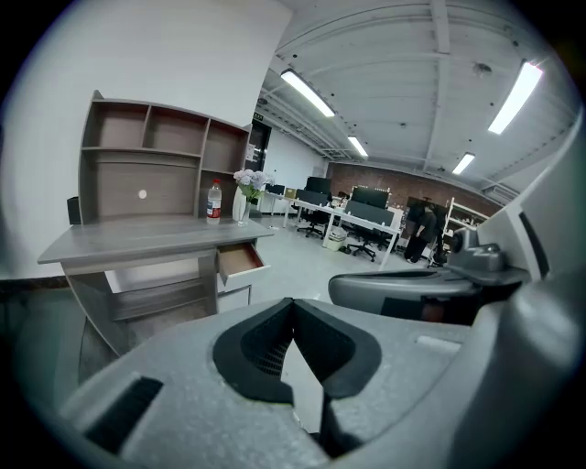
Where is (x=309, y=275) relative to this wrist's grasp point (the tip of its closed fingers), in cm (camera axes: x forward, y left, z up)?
(155.9, -18.3, -49.8)

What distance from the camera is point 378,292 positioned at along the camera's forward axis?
0.07 meters

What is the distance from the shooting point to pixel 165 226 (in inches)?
19.23

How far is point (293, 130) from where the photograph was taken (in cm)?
358.5

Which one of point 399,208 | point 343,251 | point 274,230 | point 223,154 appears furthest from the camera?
point 274,230

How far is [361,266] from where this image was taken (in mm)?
2181

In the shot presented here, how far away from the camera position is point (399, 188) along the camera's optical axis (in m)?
3.87

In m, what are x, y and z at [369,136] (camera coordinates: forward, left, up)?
(2.957, -1.999, 2.495)

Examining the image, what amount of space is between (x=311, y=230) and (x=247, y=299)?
2.58 metres

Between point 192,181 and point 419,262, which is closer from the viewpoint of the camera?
point 192,181

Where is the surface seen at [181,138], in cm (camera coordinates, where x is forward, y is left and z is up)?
(55.2, 62.1, 51.4)

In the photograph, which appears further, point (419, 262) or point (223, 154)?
point (419, 262)

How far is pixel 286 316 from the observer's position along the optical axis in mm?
91

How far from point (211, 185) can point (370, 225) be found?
2155 mm

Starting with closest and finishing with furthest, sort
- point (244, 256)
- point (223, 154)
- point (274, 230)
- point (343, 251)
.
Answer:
1. point (244, 256)
2. point (223, 154)
3. point (343, 251)
4. point (274, 230)

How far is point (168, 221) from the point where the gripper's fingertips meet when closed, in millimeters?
780

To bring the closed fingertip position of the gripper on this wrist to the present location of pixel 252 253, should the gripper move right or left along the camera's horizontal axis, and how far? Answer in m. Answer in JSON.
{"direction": "left", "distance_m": 0.222}

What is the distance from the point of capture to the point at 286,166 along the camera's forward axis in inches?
167.16

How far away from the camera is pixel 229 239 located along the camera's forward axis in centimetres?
53.6

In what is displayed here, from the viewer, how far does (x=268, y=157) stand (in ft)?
12.21

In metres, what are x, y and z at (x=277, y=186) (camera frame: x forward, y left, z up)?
(3.450, 0.409, 1.159)

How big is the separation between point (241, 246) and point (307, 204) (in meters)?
2.22

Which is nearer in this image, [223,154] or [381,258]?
[223,154]

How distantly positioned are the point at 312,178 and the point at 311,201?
1.708ft

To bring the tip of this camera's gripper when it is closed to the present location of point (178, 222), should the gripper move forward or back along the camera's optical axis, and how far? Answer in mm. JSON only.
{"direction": "forward", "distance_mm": 459}

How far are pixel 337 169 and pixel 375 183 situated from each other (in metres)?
1.68
